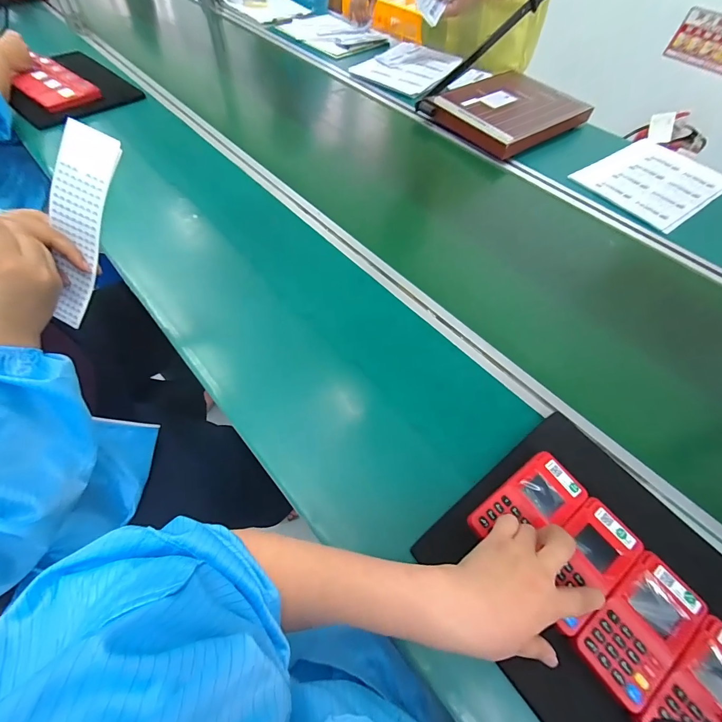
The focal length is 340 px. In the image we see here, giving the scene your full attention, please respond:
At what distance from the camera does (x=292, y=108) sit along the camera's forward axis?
142.4 cm

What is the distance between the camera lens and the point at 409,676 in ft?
1.098

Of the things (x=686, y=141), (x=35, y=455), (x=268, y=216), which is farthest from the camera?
(x=686, y=141)

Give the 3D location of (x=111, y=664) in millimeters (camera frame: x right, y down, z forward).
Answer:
(-93, 113, 127)

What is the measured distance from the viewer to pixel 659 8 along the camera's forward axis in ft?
4.380

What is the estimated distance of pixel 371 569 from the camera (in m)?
0.265

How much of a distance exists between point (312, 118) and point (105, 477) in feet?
5.197

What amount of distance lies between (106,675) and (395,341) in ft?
1.397

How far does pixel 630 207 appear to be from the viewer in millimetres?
678

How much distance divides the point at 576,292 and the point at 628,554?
1.931 feet

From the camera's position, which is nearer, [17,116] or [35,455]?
[35,455]

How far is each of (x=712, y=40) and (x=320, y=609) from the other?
2.131 metres

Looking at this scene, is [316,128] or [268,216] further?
[316,128]

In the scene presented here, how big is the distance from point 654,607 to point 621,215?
25.75 inches

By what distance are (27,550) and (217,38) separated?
154.4 cm

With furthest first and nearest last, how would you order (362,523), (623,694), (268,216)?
(268,216) → (362,523) → (623,694)

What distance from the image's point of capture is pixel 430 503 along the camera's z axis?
1.475ft

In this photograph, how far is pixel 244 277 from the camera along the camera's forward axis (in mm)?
553

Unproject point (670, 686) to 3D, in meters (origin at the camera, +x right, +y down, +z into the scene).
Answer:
(0.256, 0.269, 0.281)

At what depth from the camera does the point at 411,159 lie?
1508 millimetres

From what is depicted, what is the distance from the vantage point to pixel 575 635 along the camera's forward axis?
299 mm

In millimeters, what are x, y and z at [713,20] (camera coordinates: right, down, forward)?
(1249, -1204, 1203)
